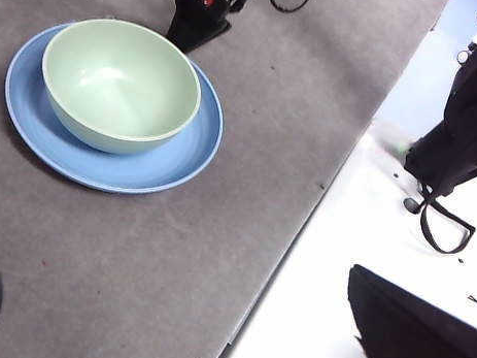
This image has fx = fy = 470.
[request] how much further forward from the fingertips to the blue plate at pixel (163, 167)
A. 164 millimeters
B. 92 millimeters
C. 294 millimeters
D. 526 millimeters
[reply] C. 294 millimeters
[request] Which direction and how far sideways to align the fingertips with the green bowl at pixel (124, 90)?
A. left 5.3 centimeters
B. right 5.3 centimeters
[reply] A. left 5.3 centimeters
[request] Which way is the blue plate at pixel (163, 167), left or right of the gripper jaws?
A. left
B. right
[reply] A. left
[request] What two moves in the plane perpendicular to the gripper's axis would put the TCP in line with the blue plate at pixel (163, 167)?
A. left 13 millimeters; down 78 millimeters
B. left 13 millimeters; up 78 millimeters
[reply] A. left 13 millimeters; down 78 millimeters
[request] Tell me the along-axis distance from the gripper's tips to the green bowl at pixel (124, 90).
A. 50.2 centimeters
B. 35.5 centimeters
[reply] B. 35.5 centimeters
